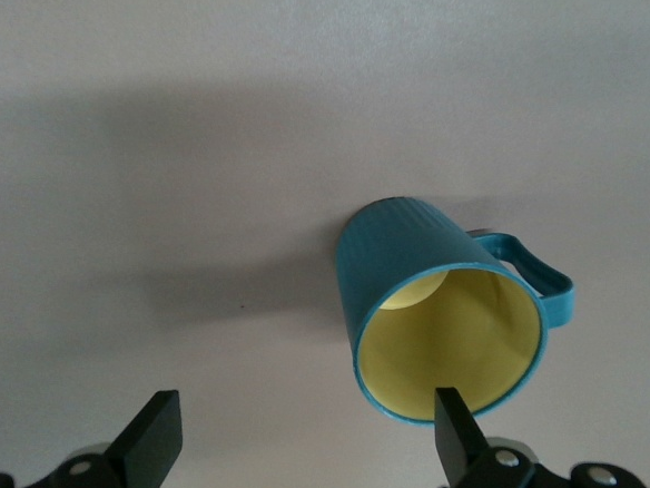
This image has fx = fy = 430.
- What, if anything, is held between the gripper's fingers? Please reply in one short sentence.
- Nothing is held between the gripper's fingers, which are spread apart.
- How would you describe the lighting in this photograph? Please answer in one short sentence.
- The lighting is rather dim, with soft shadows falling to the left of the mug.
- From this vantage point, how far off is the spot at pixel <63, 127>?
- 21.4 cm.
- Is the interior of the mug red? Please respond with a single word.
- No
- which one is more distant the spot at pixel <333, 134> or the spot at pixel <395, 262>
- The spot at pixel <333, 134>.
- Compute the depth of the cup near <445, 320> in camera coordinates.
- 24.2 cm.
